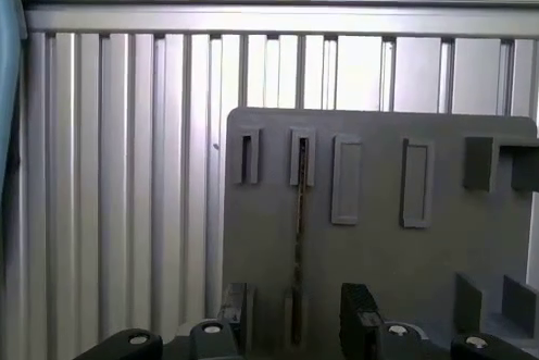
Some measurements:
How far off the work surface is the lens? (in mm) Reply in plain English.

The camera is at 300 mm.

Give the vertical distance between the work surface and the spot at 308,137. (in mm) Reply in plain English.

It's 27 mm up.

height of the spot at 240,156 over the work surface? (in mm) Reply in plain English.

Its height is 25 mm.

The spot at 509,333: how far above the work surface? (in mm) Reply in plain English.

Its height is 36 mm.

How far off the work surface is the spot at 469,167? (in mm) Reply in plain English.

Its height is 16 mm.

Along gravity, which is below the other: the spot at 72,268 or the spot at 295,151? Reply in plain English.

The spot at 72,268 is lower.

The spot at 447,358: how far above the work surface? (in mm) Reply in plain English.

Its height is 188 mm.

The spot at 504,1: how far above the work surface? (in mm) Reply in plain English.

It's 0 mm up.

